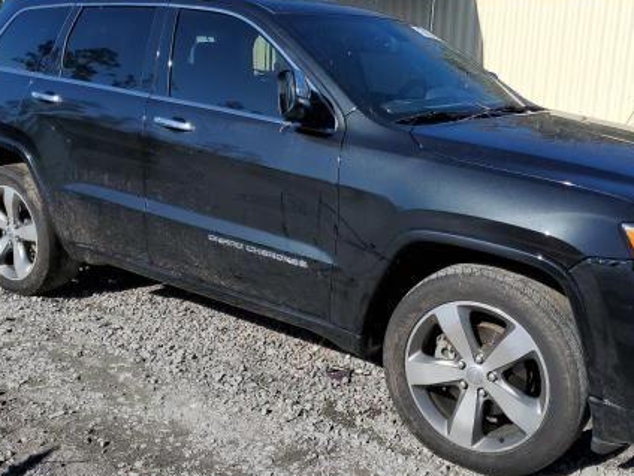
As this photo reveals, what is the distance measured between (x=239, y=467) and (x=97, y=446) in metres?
0.63

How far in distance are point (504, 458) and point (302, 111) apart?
5.51ft

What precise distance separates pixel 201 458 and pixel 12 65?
294 cm

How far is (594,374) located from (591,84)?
12226mm

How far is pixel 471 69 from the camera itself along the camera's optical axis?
4.48 meters

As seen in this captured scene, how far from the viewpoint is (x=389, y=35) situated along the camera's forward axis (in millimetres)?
4212

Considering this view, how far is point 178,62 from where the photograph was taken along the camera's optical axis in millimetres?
4104

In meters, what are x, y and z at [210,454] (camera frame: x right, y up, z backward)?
(-0.45, -0.91, -3.35)

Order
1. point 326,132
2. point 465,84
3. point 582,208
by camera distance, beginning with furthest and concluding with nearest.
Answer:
point 465,84, point 326,132, point 582,208

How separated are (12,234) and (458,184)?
3180 millimetres

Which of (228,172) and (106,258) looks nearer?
(228,172)

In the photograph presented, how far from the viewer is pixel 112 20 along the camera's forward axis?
448 cm

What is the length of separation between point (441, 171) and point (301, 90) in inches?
32.0

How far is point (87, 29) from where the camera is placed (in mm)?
4598

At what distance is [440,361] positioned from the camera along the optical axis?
3260 millimetres

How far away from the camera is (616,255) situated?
8.94 feet

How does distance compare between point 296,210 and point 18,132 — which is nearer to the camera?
point 296,210

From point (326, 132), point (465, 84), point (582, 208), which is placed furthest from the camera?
point (465, 84)

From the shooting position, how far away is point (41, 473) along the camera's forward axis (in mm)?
3176

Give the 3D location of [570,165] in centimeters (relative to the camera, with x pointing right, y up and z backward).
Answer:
(98, 28, -300)

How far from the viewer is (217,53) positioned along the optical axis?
399 centimetres

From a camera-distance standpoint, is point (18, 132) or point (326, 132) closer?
point (326, 132)

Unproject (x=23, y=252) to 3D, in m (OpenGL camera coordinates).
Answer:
(-1.84, -0.09, -5.06)
